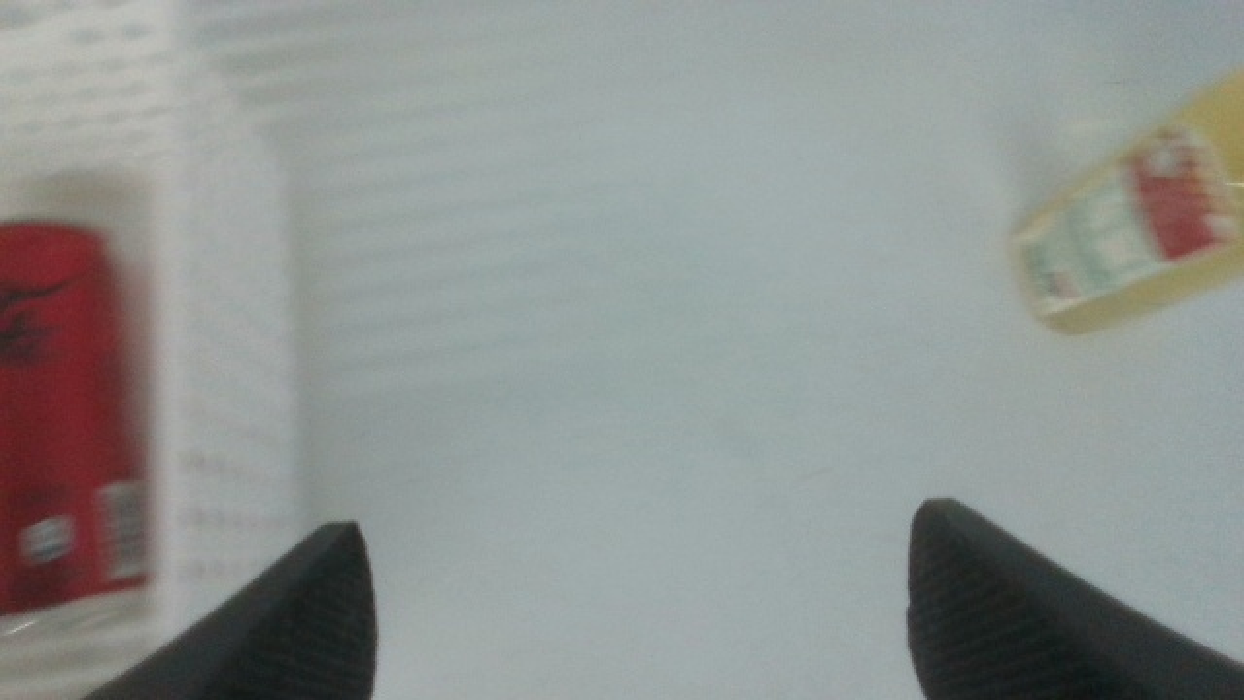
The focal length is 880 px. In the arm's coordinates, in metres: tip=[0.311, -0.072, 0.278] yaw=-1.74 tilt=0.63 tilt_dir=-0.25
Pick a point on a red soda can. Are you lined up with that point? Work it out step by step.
Red soda can: at (70, 487)
Spot straight below the gripper: (602, 584)
Gap right in the image ≈ -0.196 m
Gap up in the image ≈ 0.039 m
Image right, in the arm's axes = (cos(yaw), sin(yaw)) = (cos(-1.74), sin(-1.74)) = (-0.168, -0.986)
Image up, in the arm's axes = (-sin(yaw), cos(yaw)) = (0.986, -0.168)
Move = gap right × image right + gap up × image up = -0.196 × (-0.168, -0.986) + 0.039 × (0.986, -0.168) = (0.071, 0.187) m
New position = tip + move = (0.311, -0.072) + (0.071, 0.187) = (0.382, 0.115) m
Length of the move = √(0.071² + 0.187²) = 0.200 m
Lined up (within 0.02 m)? 0.200 ≥ 0.02, so no
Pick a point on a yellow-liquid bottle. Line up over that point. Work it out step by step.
Yellow-liquid bottle: at (1134, 242)
Spot straight below the gripper: (602, 584)
Gap right in the image ≈ 0.199 m
Gap up in the image ≈ 0.119 m
Image right, in the arm's axes = (cos(yaw), sin(yaw)) = (cos(-1.74), sin(-1.74)) = (-0.168, -0.986)
Image up, in the arm's axes = (-sin(yaw), cos(yaw)) = (0.986, -0.168)
Move = gap right × image right + gap up × image up = 0.199 × (-0.168, -0.986) + 0.119 × (0.986, -0.168) = (0.084, -0.216) m
New position = tip + move = (0.311, -0.072) + (0.084, -0.216) = (0.395, -0.288) m
Length of the move = √(0.084² + (-0.216)²) = 0.232 m
Lined up before the move (within 0.02 m)? 0.232 ≥ 0.02, so no
